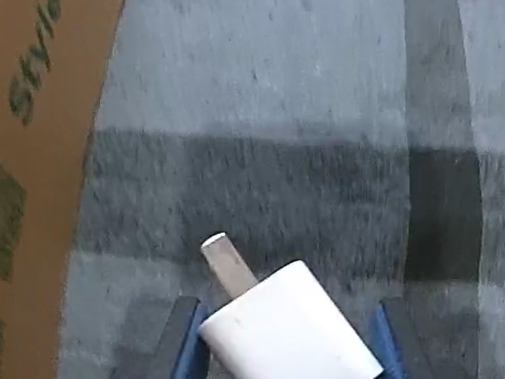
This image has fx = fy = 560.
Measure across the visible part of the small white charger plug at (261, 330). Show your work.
True span ~ 2.5 cm
Edges: (220, 362), (322, 286)
Apparent span = sqrt((322 - 220)**2 + (362 - 286)**2) = 127 px
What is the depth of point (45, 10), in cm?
17.4
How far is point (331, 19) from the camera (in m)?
0.246
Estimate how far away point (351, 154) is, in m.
0.218
